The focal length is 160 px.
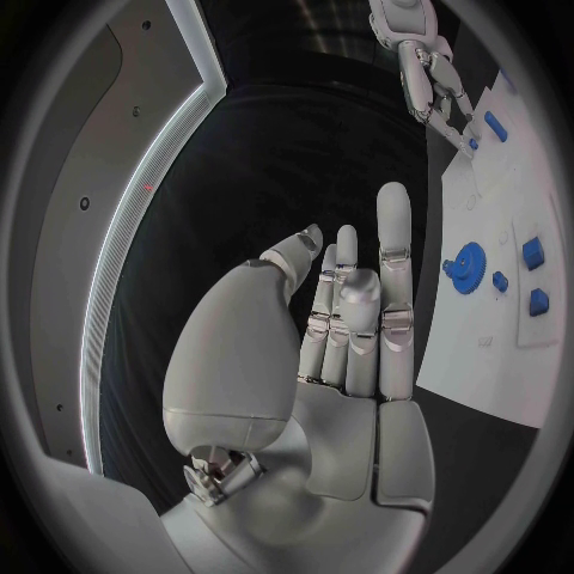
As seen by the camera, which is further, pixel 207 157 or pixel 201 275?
pixel 207 157

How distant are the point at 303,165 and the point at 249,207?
0.981ft

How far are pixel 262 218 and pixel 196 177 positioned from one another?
1.987ft

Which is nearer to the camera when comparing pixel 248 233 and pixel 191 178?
pixel 248 233

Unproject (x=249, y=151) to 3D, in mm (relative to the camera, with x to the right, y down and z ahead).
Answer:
(-225, -620, 782)

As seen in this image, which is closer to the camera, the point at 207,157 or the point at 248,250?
the point at 248,250

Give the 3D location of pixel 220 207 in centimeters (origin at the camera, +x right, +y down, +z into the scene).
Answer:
(-34.6, -32.6, 74.1)

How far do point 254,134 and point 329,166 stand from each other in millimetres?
521

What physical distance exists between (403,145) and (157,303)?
4.971 ft

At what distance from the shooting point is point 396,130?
62.7 cm

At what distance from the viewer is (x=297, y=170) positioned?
2.245ft

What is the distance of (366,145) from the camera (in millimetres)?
643

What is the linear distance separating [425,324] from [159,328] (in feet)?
3.506

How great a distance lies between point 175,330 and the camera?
2.213 feet

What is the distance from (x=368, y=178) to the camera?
0.608 metres

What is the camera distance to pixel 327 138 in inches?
27.20

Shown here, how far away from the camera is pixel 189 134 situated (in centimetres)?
102.4

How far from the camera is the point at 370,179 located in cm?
60.6

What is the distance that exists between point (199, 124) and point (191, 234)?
1044 mm

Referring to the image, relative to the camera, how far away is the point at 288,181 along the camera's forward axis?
682 mm

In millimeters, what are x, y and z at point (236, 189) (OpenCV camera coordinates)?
(-268, -399, 740)
